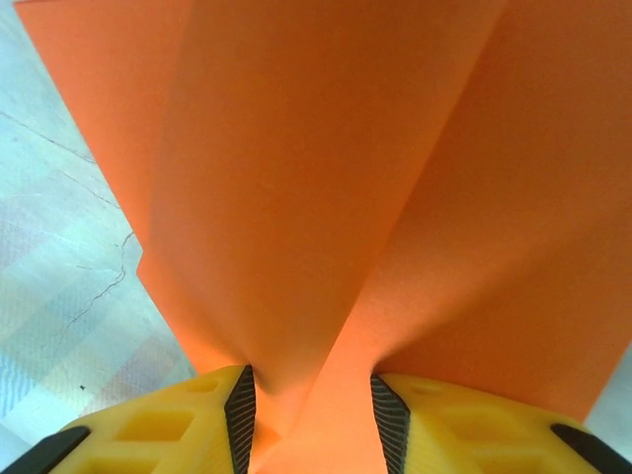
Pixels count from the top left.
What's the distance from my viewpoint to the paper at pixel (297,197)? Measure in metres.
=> Along the camera's viewing axis, the paper at pixel (297,197) is 0.064 metres out.
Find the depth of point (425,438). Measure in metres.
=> From the viewpoint of this photo, point (425,438) is 0.059 metres away.
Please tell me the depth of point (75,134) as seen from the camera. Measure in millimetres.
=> The depth of point (75,134) is 79 millimetres.
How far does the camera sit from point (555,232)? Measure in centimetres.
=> Relative to the camera, point (555,232) sits at a depth of 5.1 centimetres.
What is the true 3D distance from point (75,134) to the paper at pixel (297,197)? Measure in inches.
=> The straight-line distance between point (75,134) and the paper at pixel (297,197) is 2.0 inches.
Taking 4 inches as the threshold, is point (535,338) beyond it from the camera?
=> No
